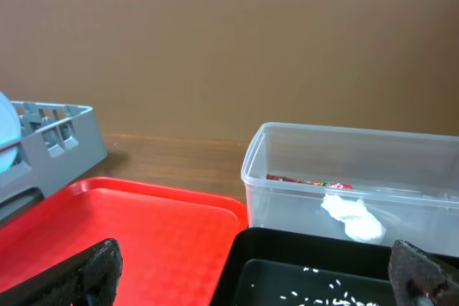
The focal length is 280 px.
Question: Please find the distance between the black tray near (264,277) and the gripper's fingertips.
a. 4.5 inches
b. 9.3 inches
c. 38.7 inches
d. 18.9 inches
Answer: b

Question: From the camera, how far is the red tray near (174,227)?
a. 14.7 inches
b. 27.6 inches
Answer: a

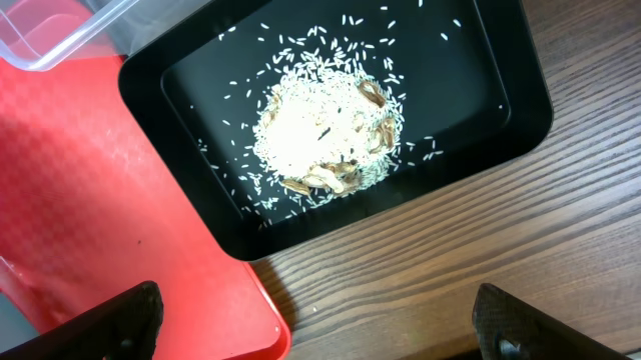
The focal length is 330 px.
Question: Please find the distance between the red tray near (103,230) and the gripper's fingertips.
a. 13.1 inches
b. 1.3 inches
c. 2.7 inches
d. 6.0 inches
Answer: a

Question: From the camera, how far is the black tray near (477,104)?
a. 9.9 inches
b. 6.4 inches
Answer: a

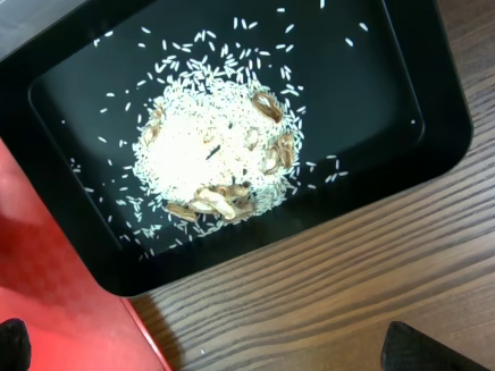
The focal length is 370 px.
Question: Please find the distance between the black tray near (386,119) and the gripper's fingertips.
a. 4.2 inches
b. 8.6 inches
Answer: b

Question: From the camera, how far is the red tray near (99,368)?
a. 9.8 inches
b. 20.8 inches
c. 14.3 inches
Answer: c

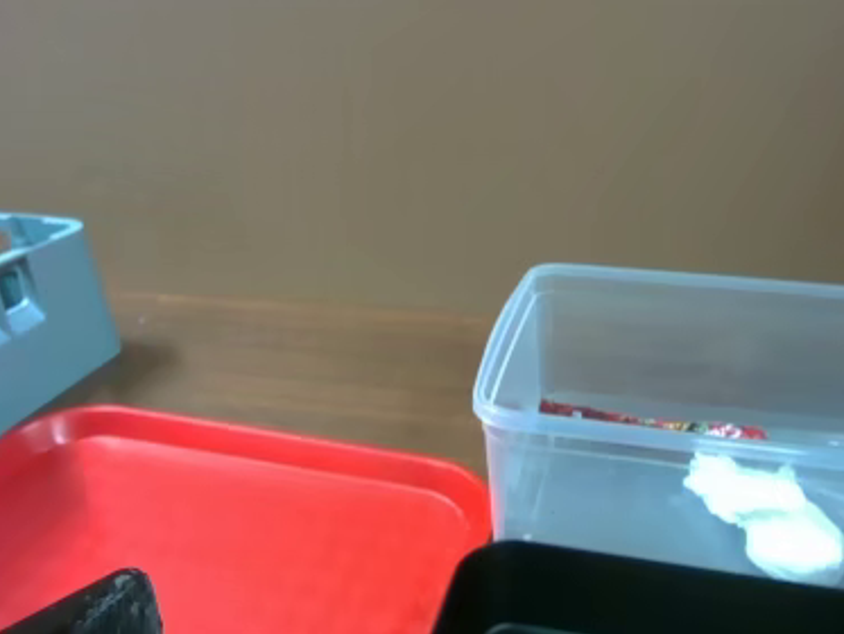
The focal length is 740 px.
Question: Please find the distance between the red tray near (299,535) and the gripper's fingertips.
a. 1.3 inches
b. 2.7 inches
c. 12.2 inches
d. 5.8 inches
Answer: c

